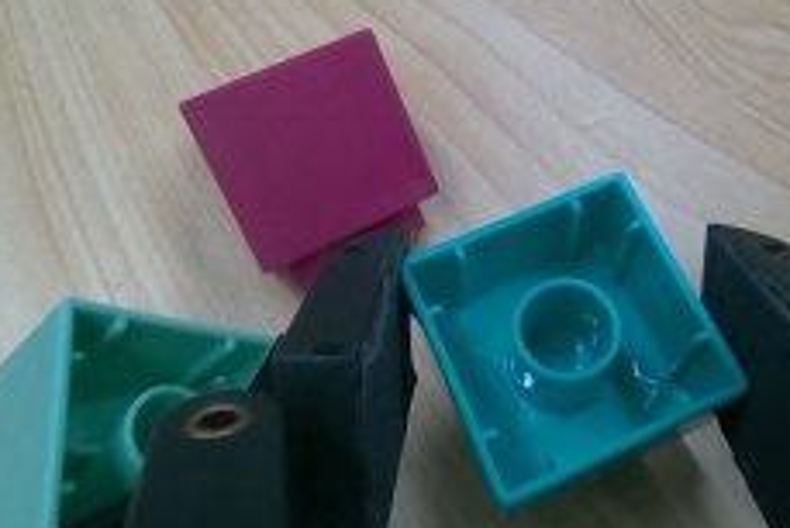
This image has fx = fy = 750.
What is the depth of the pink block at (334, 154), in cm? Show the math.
True size ≈ 3.0 cm
Edges: (228, 200), (409, 123)
Apparent size = √((409 - 228)² + (200 - 123)²) = 197 px
Distance = focal length · true size / apparent size = 750 · 3.0 / 197 = 11.4 cm
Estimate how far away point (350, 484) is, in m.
0.07
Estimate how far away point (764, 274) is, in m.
0.08
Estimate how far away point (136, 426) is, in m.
0.08
